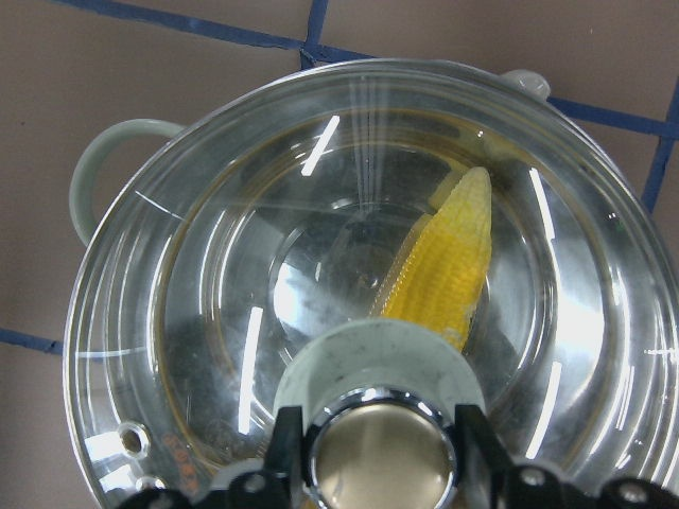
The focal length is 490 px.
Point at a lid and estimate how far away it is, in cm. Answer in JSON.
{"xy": [253, 239], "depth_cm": 23.7}
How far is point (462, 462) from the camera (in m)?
0.143
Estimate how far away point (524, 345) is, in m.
0.258
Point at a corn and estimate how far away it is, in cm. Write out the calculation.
Location: (432, 285)
Opposite edges: (409, 233), (487, 265)
Size in the image = √((487 − 409)² + (265 − 233)²) = 84 px
Physical size ≈ 4.2 cm
Depth = focal length × physical size / size in the image = 490 × 4.2 / 84 = 24.5 cm
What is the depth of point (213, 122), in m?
0.183
